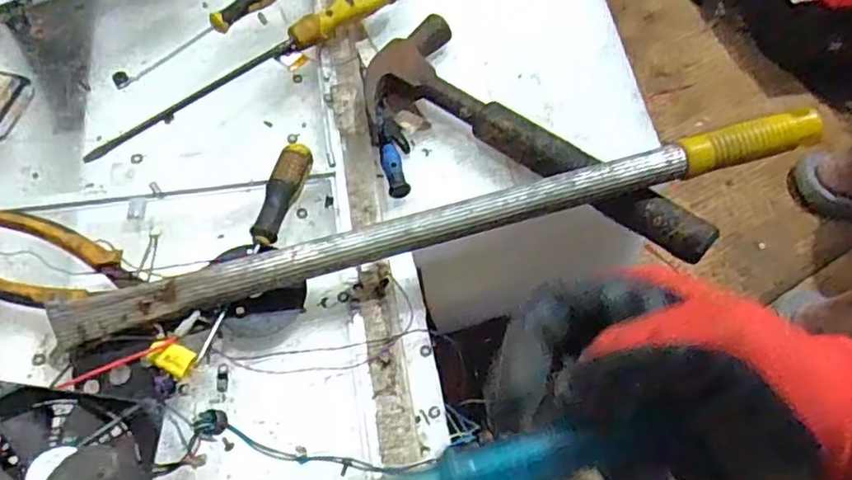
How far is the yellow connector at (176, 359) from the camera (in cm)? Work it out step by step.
Opposite edges: (151, 353), (187, 376)
Physical size across the view ≈ 2.7 cm
Size in the image = √((187 − 151)² + (376 − 353)²) = 43 px
Focal length ≈ 630 px
Depth = focal length × physical size ÷ size in the image = 630 × 2.7 ÷ 43 = 39.6 cm
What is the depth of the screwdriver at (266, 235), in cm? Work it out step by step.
Opposite edges: (304, 143), (203, 359)
Physical size across the view ≈ 17.1 cm
Size in the image = √((304 − 203)² + (359 − 143)²) = 238 px
Depth = focal length × physical size ÷ size in the image = 630 × 17.1 ÷ 238 = 45.3 cm
